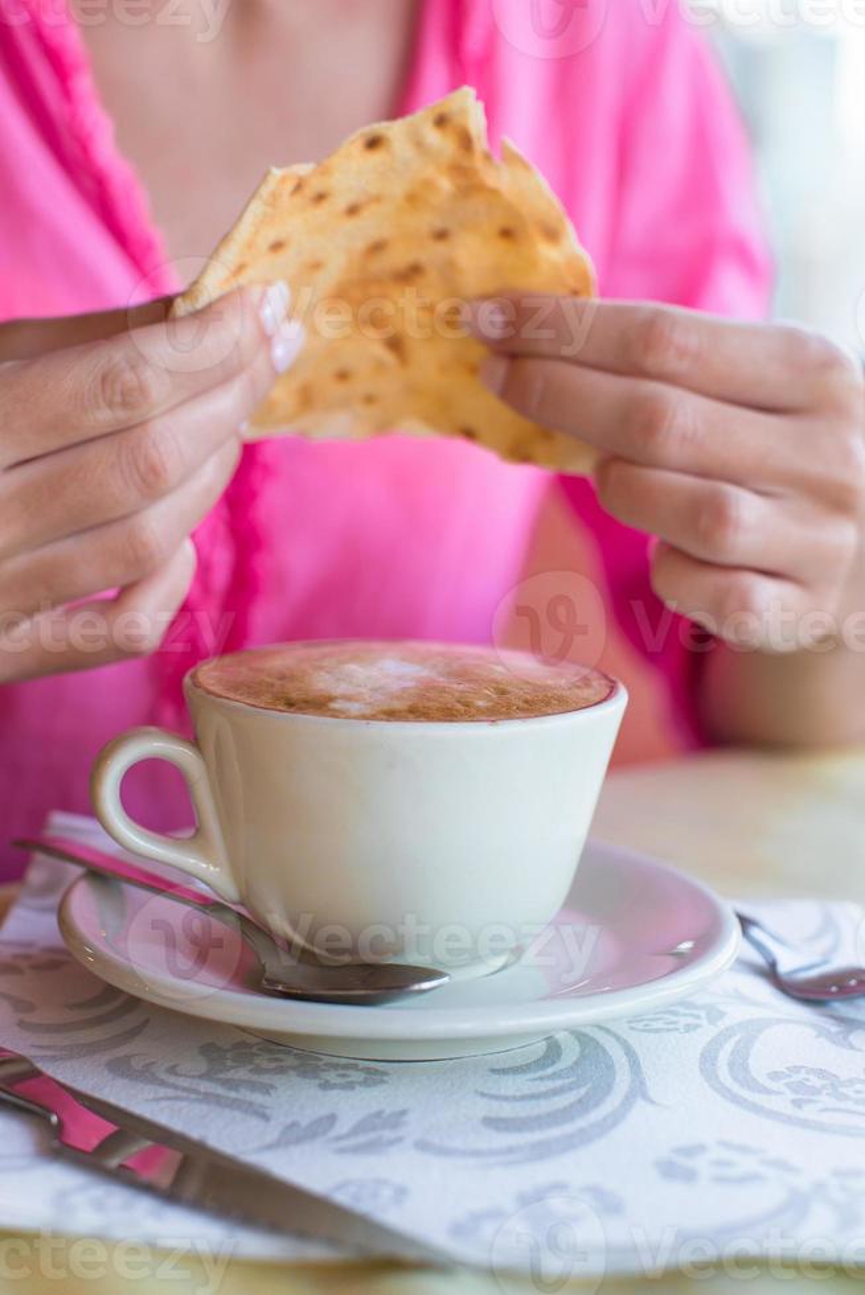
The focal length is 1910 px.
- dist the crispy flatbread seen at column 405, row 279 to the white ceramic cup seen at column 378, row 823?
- about 0.216 m
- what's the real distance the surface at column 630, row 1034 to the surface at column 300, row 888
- about 0.081 m
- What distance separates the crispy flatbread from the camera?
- about 0.576 m
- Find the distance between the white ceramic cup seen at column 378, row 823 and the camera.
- about 0.421 m
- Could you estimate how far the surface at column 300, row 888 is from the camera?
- about 0.435 m
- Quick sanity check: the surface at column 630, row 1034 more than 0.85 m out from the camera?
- no
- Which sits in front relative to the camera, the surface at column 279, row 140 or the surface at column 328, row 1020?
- the surface at column 328, row 1020
